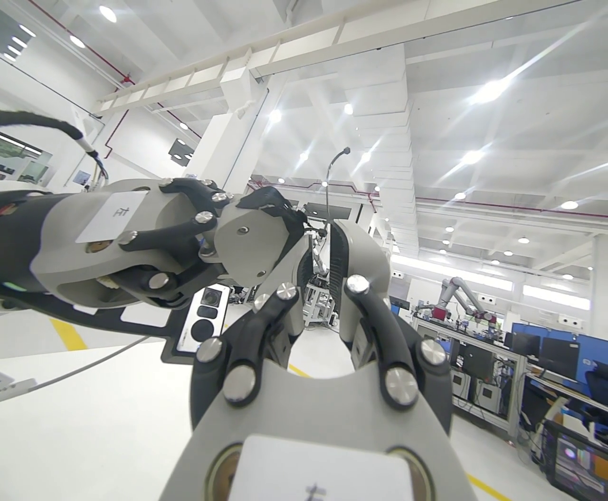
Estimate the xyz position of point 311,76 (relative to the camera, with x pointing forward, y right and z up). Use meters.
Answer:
(2.999, -0.155, 2.252)

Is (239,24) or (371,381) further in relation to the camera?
(239,24)

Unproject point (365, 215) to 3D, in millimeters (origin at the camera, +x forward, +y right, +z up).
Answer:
(5615, 1155, 513)

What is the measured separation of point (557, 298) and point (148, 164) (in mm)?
10219

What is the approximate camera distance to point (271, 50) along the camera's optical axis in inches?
99.45

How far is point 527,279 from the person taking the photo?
5.34m

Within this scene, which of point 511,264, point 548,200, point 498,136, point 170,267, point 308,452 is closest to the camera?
point 308,452

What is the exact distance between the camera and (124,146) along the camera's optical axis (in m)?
4.82

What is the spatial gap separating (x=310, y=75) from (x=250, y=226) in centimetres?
363.0

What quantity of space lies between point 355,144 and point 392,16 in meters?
2.53

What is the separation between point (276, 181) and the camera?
21.264 ft

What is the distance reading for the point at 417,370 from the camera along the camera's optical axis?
0.221 feet

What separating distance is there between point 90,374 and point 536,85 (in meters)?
4.09

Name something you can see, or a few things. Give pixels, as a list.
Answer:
- zip tie [327,204]

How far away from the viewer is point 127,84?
4771 mm

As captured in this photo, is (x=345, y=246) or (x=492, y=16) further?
(x=492, y=16)

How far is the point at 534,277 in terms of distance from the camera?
17.450ft

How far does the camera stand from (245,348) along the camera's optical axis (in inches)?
2.60
